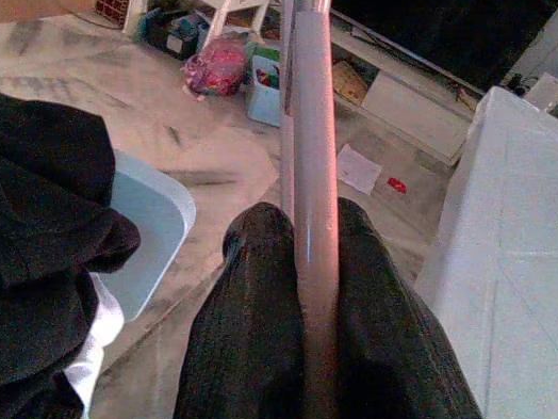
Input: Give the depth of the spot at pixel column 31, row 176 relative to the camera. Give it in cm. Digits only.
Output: 28
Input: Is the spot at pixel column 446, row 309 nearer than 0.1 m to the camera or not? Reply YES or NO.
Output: NO
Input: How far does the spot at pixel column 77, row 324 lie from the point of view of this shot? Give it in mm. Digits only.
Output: 258
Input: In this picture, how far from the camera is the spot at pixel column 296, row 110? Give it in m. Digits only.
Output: 0.08
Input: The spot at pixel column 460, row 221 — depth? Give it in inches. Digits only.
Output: 13
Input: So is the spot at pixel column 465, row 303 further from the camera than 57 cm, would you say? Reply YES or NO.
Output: NO
